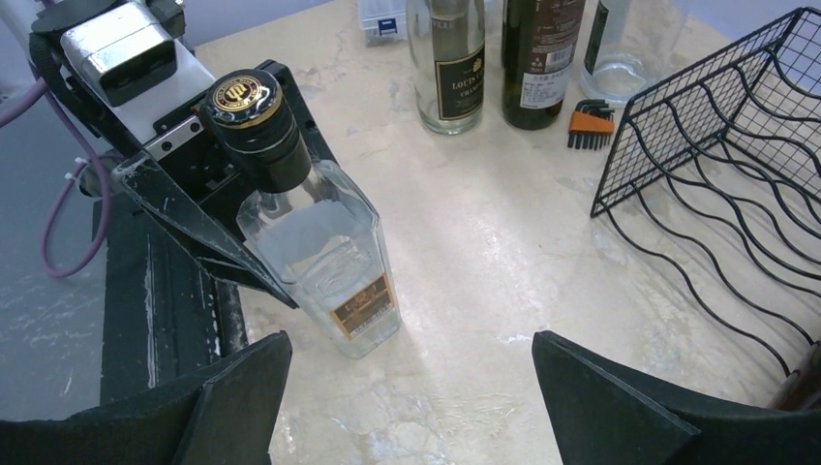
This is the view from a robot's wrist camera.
Question: If y counts upward from the bottom of the image, does min(y of the gold-and-dark label at (369, 305), y of the bottle at (309, 223)) equal the y of the gold-and-dark label at (369, 305)?
Answer: yes

Question: Which edge of the image, right or left, should be trimmed inward to remove the bottle at (309, 223) while keeping the white label at (542, 86)?
Answer: left

Question: Would moving the gripper right in the camera's view bring it closer to the bottle at (309, 223)?
Answer: no

Question: To tow the gold-and-dark label at (369, 305) over to the white label at (542, 86), which way should the robot drag it, left or right?
Answer: right

Question: If an ultrasonic sensor beside the lens pinged both, which echo would return first: the white label at (542, 86) or the gold-and-dark label at (369, 305)?
Answer: the gold-and-dark label

